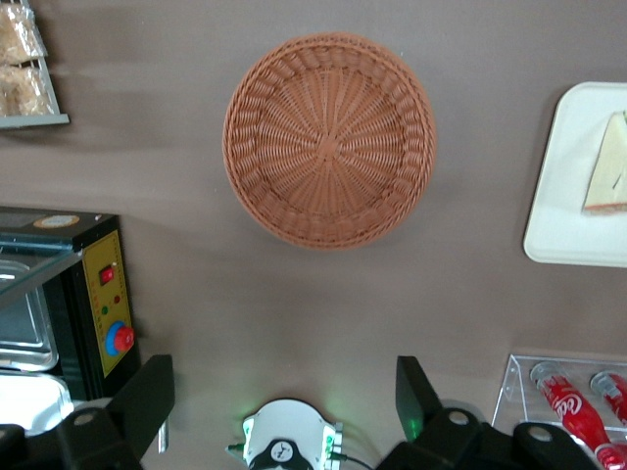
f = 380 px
Q1. For this image, determine the depth of the empty basket at [329, 138]. If it isn't there, say 'skip'.
A1. 0.561 m

Q2. How far is the point at [388, 158] from me, looking through this camera?
A2. 0.561 m

Q3. What is the depth value of the sandwich? If it isn't there, say 'skip'.
A3. 0.556 m

Q4. Depth to the tray at [567, 224], please. If it isn't there, say 'skip'.
A4. 0.585 m

